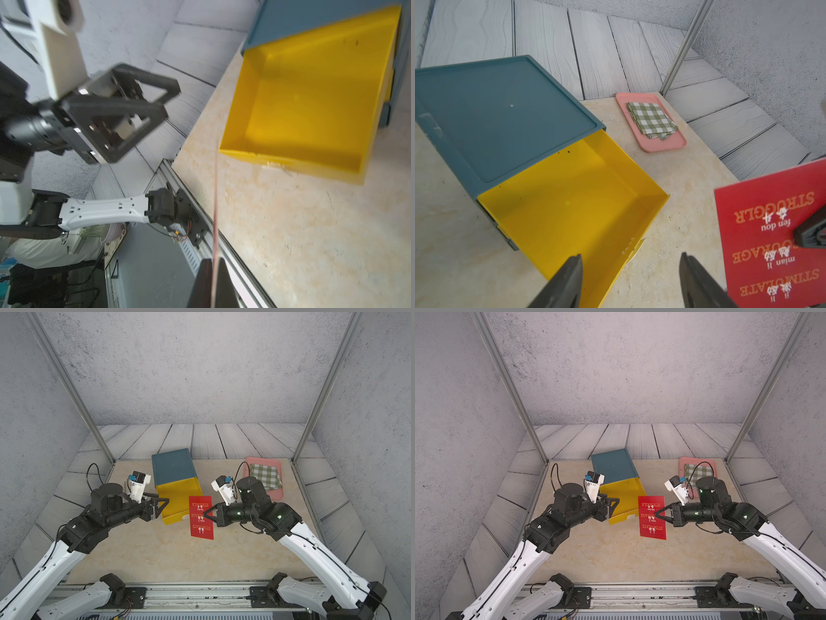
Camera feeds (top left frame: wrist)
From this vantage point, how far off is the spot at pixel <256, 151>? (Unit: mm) ~285 mm
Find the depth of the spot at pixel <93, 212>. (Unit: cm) ~40.9 cm
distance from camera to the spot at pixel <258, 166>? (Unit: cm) ~44.5 cm
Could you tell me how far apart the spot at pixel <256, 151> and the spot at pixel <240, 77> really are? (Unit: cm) ~11.5 cm
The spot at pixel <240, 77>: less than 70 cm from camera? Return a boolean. true
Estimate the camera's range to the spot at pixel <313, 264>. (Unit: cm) ~29.5 cm
